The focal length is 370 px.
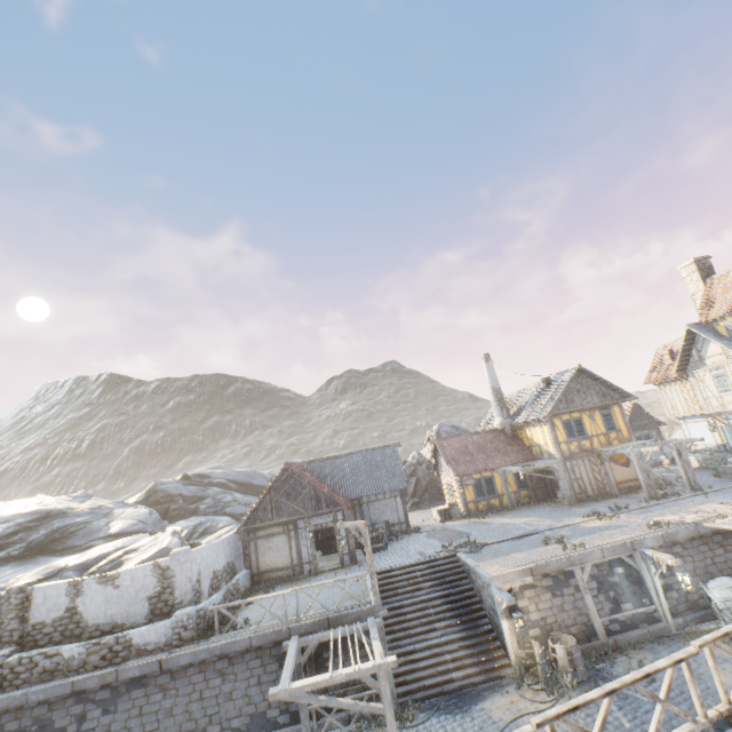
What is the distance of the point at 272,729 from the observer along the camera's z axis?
1256cm

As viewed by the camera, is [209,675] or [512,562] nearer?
[209,675]

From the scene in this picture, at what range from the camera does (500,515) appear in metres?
25.1

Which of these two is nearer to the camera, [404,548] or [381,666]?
[381,666]

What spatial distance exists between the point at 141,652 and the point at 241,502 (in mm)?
22116

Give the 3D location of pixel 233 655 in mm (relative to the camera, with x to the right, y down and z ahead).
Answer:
(-4819, 10577, 13352)

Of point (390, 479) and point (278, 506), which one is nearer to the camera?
point (278, 506)

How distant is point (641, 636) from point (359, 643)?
1081cm

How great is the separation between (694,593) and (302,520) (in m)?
17.7

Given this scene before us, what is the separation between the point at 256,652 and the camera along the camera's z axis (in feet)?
44.1

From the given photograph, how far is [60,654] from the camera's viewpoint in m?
13.1

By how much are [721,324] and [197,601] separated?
33590mm

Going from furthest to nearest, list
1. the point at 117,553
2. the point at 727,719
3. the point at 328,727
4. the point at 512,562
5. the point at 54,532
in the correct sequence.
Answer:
1. the point at 54,532
2. the point at 117,553
3. the point at 512,562
4. the point at 328,727
5. the point at 727,719

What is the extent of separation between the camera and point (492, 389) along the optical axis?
31.0 meters

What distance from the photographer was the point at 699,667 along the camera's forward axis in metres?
12.2

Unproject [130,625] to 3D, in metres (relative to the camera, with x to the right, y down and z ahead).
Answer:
(-9.18, 10.11, 14.29)

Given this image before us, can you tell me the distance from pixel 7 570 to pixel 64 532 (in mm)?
4373

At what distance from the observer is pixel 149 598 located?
1455cm

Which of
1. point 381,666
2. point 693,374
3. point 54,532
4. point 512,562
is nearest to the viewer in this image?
point 381,666

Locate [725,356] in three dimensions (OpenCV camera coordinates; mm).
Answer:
(23096, -624, 23500)

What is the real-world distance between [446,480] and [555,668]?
640 inches

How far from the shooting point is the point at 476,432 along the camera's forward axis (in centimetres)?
3003

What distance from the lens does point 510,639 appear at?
13930 mm
